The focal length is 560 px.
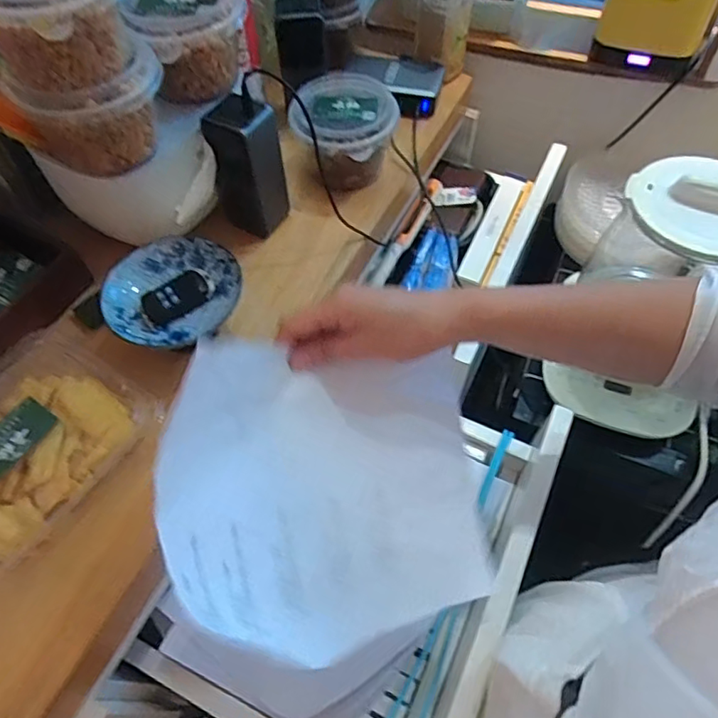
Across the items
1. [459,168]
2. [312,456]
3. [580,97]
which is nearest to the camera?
[312,456]

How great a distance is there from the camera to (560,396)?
0.621 metres

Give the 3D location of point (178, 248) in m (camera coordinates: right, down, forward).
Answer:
(-0.169, -0.103, 0.518)

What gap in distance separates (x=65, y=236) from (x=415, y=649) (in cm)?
51.9

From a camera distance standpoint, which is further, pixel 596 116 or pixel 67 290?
pixel 596 116

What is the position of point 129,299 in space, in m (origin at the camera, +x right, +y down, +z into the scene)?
(-0.203, -0.053, 0.492)

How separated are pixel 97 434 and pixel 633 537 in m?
0.643

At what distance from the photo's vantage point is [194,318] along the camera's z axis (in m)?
0.488

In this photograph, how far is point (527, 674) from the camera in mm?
338

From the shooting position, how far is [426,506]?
1.405 ft

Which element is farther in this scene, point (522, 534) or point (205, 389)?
point (522, 534)

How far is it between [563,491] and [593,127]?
48.6 centimetres

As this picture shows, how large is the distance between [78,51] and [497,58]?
542mm

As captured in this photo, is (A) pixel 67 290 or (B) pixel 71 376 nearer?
(B) pixel 71 376

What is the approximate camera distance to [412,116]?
2.260 feet

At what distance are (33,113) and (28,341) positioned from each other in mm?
190

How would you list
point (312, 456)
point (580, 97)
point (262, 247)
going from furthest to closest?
1. point (580, 97)
2. point (262, 247)
3. point (312, 456)

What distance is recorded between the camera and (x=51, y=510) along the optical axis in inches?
16.70

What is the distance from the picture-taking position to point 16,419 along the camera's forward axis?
440 millimetres

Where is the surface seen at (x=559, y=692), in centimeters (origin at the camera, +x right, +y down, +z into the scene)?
(11.3, 18.8, 31.3)

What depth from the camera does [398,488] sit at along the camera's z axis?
42.1 cm

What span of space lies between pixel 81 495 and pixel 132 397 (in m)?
0.086

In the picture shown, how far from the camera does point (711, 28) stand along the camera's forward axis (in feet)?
2.212
